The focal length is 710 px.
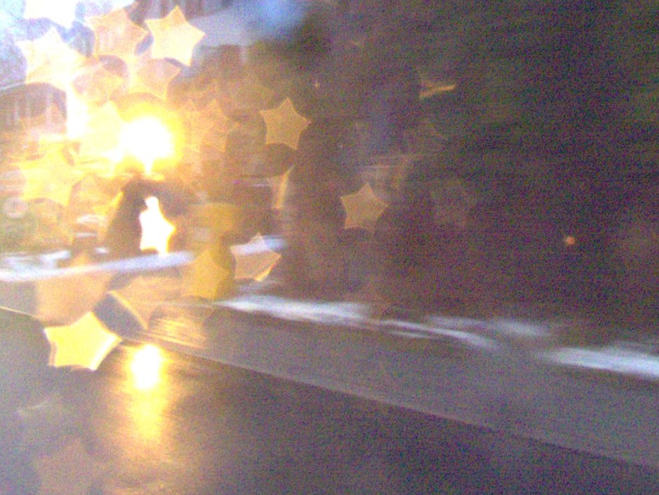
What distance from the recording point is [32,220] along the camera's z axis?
15.1 m

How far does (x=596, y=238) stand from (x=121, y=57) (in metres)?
27.3

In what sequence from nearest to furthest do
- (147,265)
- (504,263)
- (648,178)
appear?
(648,178) → (504,263) → (147,265)

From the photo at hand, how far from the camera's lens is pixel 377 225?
28.0 feet

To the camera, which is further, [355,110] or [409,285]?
[355,110]

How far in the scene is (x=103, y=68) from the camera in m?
30.9

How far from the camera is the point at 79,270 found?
1485 cm

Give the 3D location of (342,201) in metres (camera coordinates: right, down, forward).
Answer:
(0.18, -0.55, 8.71)

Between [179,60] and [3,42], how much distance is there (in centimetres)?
2938

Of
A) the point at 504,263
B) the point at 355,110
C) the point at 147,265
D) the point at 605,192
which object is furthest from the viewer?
the point at 147,265

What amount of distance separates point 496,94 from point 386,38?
1904mm

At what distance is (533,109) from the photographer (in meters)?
6.68

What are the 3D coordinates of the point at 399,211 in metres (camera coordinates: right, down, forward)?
(0.79, -0.39, 7.97)

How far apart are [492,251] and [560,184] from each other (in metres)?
1.75

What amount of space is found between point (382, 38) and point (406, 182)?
168 centimetres

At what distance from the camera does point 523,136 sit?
23.1 ft

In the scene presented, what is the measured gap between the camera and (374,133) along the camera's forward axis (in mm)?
8824

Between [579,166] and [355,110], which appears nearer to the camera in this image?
[579,166]

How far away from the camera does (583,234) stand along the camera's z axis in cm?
572

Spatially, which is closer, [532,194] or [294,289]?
[532,194]

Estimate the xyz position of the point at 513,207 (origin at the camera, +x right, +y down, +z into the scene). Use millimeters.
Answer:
(1908, -404, 7145)

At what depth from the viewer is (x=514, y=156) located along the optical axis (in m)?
7.13

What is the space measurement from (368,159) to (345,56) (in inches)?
49.3
